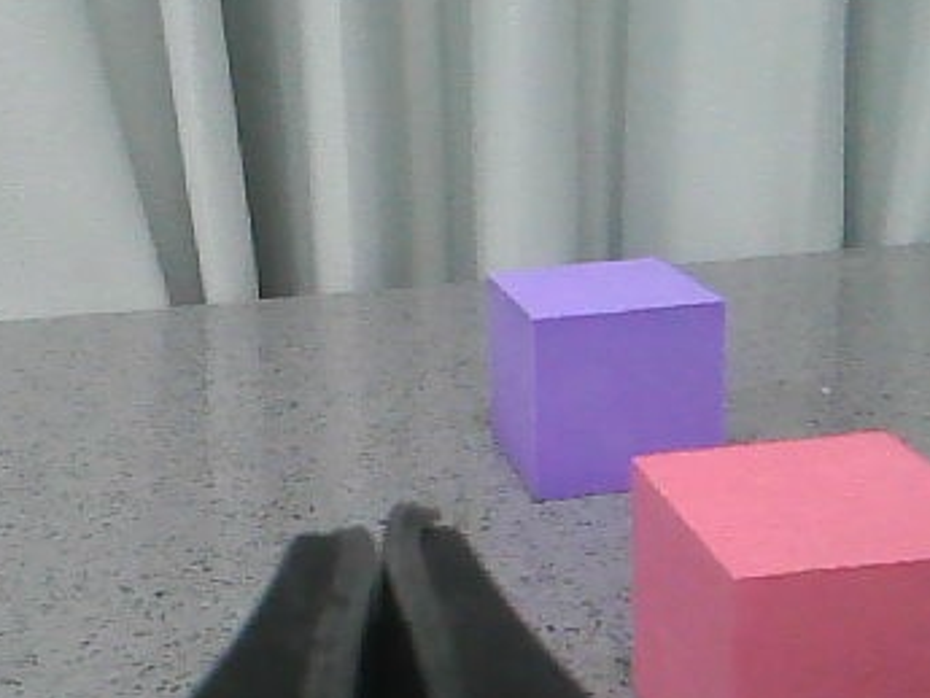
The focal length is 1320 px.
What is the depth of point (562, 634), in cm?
33.3
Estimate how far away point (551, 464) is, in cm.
40.8
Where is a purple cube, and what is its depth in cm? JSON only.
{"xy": [605, 349], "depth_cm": 40.0}
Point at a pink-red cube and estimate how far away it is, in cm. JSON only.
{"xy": [839, 610], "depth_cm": 24.0}
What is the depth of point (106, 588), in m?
0.371
